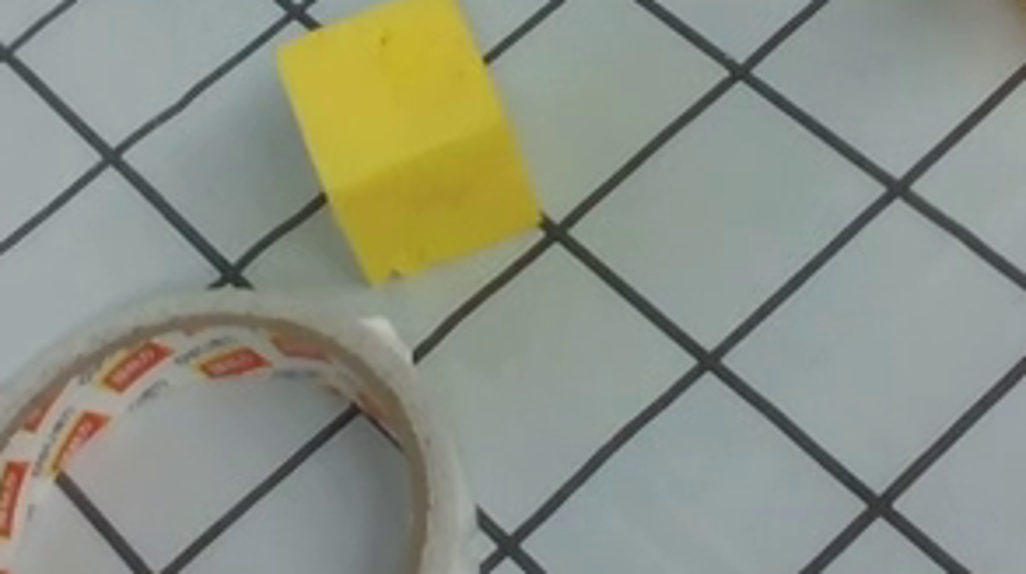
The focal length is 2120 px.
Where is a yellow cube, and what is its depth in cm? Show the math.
Pixel: (386, 85)
Edge pixels: (360, 12), (455, 257)
Size in the image = √((455 − 360)² + (257 − 12)²) = 263 px
True size ≈ 4.8 cm
Depth = focal length × true size ÷ size in the image = 2120 × 4.8 ÷ 263 = 38.7 cm
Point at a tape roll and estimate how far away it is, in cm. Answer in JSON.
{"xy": [138, 355], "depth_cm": 37.6}
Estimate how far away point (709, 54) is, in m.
0.409
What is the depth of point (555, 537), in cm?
35.7
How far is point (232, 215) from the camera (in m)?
0.407
